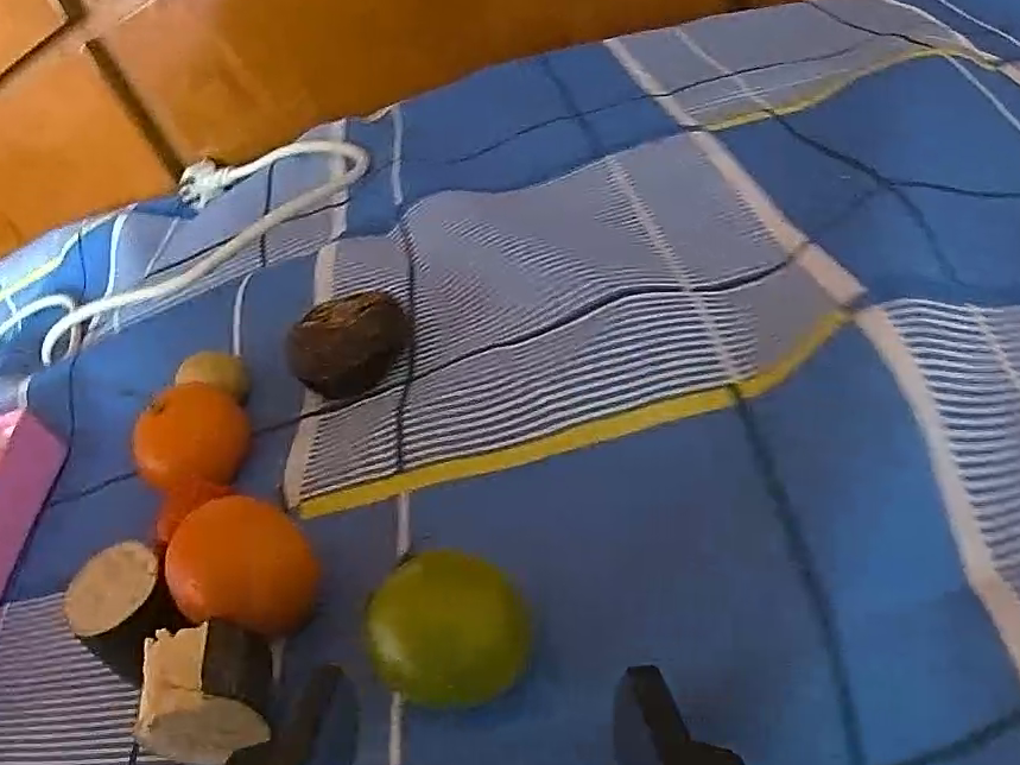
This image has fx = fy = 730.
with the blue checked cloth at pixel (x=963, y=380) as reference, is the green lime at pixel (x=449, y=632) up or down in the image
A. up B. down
B
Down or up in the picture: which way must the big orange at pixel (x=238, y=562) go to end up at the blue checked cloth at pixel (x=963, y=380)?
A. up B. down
A
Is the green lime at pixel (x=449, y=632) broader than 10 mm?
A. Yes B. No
A
